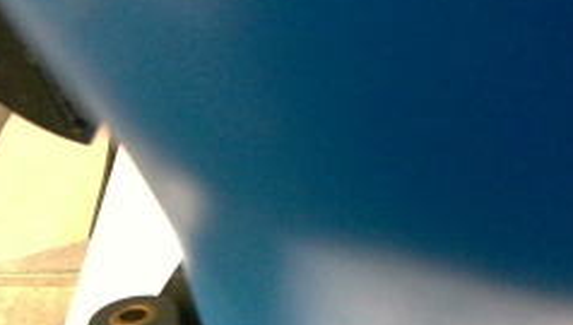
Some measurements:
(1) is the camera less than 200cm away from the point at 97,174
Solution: Yes
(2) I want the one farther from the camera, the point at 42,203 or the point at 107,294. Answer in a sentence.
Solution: I think the point at 42,203.
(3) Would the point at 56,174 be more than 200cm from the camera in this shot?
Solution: No
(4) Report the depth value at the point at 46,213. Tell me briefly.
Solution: Roughly 116cm from the viewpoint.
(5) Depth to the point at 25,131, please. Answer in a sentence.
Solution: It's 136cm away.
